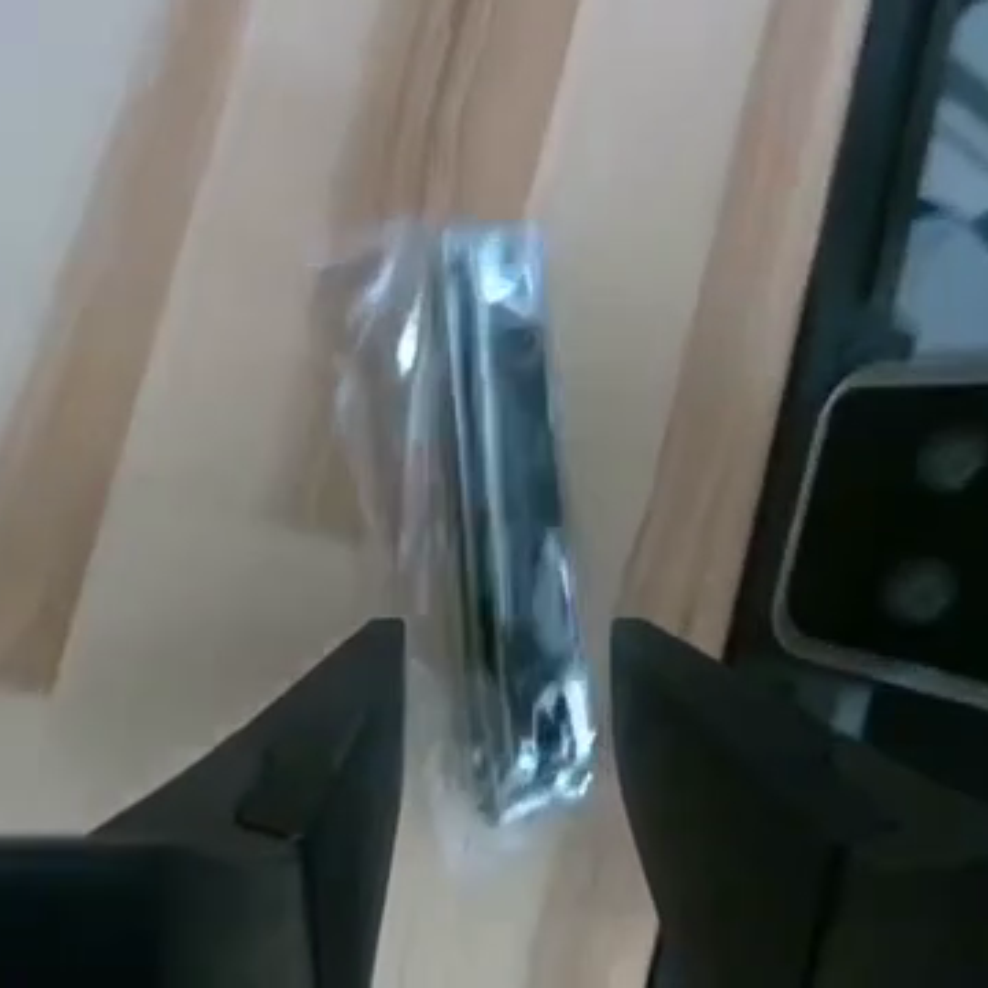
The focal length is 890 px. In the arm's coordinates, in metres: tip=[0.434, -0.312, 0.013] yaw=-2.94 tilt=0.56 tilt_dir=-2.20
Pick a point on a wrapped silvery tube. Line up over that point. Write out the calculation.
Wrapped silvery tube: at (492, 522)
Spot straight below the gripper: (472, 644)
Error right in the picture ≈ 0.003 m
Error up in the picture ≈ 0.017 m
Picture right, in the arm's axes = (cos(yaw), sin(yaw)) = (cos(-2.94), sin(-2.94)) = (-0.980, -0.200)
Picture up, in the arm's axes = (-sin(yaw), cos(yaw)) = (0.200, -0.980)
Move = error right · picture right + error up · picture up = 0.003 · (-0.980, -0.200) + 0.017 · (0.200, -0.980) = (0.000, -0.017) m
Goal = tip + move = (0.434, -0.312) + (0.000, -0.017) = (0.434, -0.329) m
Distance to move = √(0.000² + (-0.017)²) = 0.017 m
Lined up already (within 0.02 m)? 0.017 < 0.02, so yes
